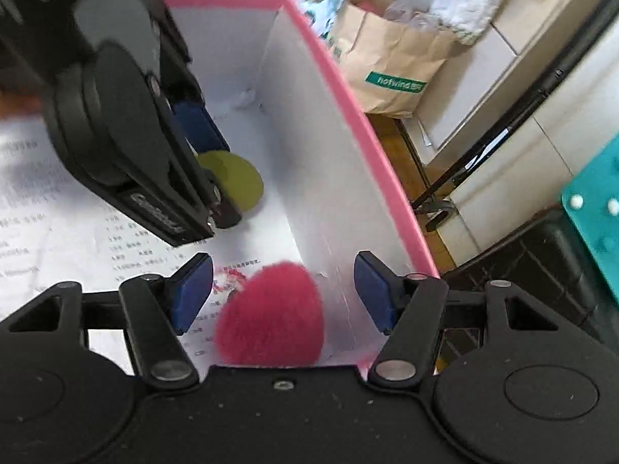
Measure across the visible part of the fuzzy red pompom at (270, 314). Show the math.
True size ≈ 6.0 cm
Endpoints: (218, 314), (323, 314)
Size in the image = 323 − 218 = 105 px
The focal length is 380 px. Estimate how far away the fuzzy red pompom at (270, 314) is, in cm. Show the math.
Depth = focal length × true size / size in the image = 380 × 6.0 / 105 = 21.7 cm
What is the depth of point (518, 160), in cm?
82.1
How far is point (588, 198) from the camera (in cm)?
52.2
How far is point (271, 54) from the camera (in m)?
0.249
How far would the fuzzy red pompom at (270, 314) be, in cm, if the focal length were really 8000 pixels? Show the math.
Depth = focal length × true size / size in the image = 8000 × 6.0 / 105 = 457.1 cm
